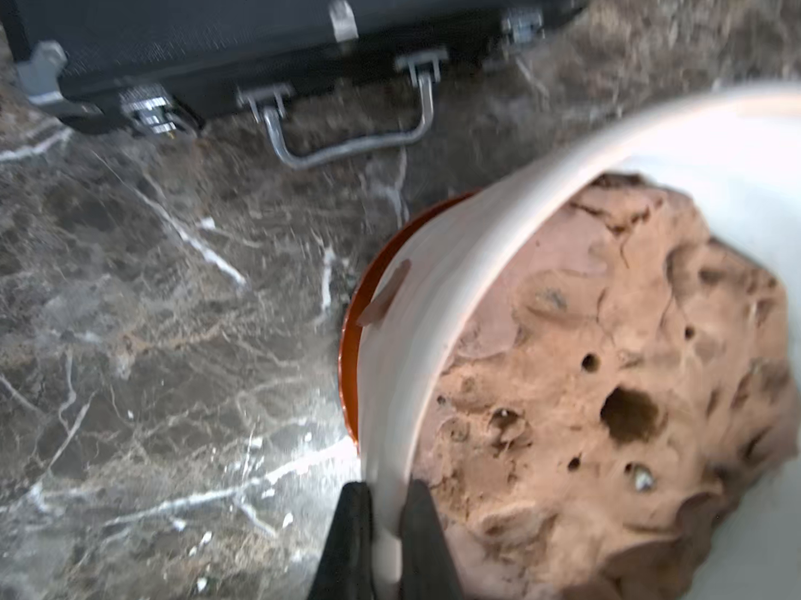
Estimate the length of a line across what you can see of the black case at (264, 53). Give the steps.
True size ~ 25.0 cm
Endpoints: (12, 53), (500, 53)
Size in the image = 500 - 12 = 488 px
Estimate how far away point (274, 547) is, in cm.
25.7
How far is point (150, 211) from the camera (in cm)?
23.4
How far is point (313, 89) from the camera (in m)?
0.226
